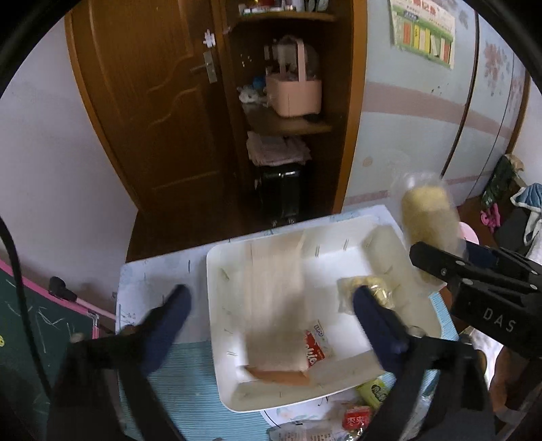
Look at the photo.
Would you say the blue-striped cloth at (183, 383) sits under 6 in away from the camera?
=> No.
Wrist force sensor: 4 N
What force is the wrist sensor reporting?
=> 4 N
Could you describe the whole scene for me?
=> A white bin holding a few packets sits on a table with a blue-striped covering, and more packets lie in front of it. Black gripper parts reach in from the edges, with a blurry packet near the one on the right. Behind the table are a brown wooden door, open shelves with a pink bag, and pale cabinet panels.
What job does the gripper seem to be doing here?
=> Moving packets into or out of a bin
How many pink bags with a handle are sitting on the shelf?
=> One
